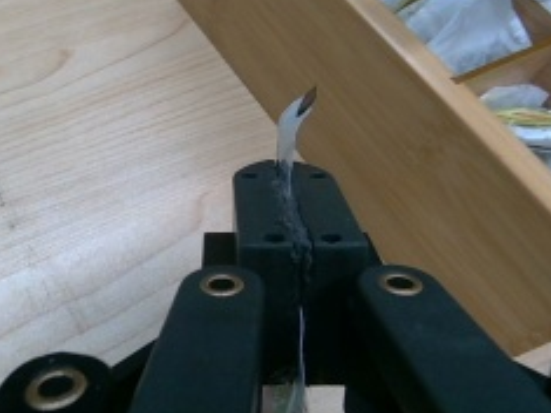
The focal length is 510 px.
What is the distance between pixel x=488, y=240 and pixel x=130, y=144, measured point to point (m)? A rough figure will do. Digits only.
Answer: 0.14
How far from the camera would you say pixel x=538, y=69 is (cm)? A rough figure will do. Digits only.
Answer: 21
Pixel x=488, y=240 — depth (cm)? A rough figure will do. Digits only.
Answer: 17
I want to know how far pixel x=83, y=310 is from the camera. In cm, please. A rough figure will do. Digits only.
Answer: 17
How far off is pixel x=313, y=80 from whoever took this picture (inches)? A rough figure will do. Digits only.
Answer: 8
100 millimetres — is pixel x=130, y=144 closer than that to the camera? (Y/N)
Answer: N.
